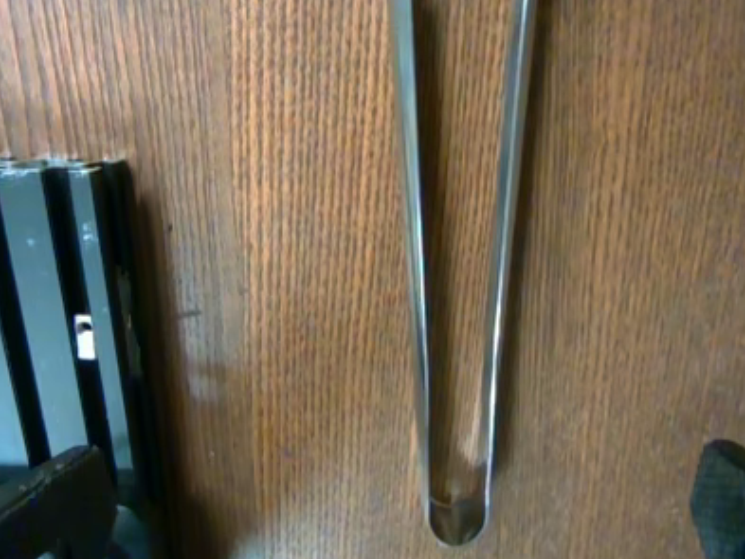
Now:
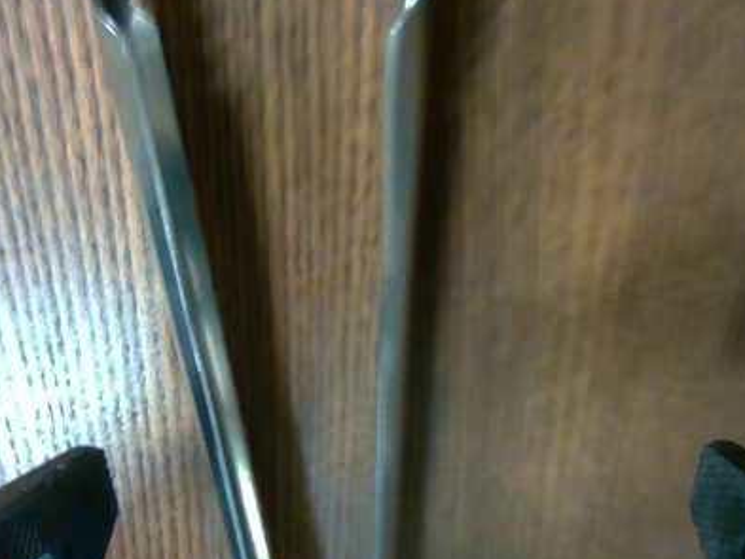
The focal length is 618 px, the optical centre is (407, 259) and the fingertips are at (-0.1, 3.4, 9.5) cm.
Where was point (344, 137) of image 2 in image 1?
[489, 32]
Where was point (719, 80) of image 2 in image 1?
out of view
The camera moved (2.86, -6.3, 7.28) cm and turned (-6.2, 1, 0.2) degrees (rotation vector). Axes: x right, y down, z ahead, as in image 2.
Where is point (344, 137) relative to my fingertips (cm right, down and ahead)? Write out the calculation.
In image 1: (489, 32)
Lens distortion: small
Without the rotation = (489, 32) rotated by (6.2, -1, -0.2) degrees = (481, -47)
Shift in y = -47 - 137 = -184 px
Pixels from centre = -47 - 259 = -306 px
Depth = (focal length * move down - pixels from centre * move ahead) / shift = (618 * (-6.3) - (-306) * 7.28) / (-184) = (-3893.4 - (-2227.68)) / (-184) = -1665.72 / (-184) = 9.1 cm
Right of the camera = (x - centre x) * depth / focal length = (344 - 407) * 9.1 / 618 = -0.9 cm
Down from the camera = (y - centre y) * depth / focal length = (137 - 259) * 9.1 / 618 = -1.8 cm
Offset = (right, down, depth) - fingertips = (-0.9, -1.8, 9.1) - (-0.1, 3.4, 9.5) = (-0.8, -5.2, -0.4) cm
Is that point where the fingertips would close? no
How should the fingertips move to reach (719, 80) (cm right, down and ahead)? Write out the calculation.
In image 1: out of view, so can't triangulate
Depth by eye ≈ 8.6 cm
Right of the camera = (x - centre x) * depth / focal length = (719 - 407) * 8.6 / 618 = 4.3 cm
Down from the camera = (y - centre y) * depth / focal length = (80 - 259) * 8.6 / 618 = -2.5 cm
Offset = (right, down, depth) - fingertips = (4.3, -2.5, 8.6) - (-0.1, 3.4, 9.5) = (4.4, -5.9, -0.9) cm
Is that point where the fingertips would close? no
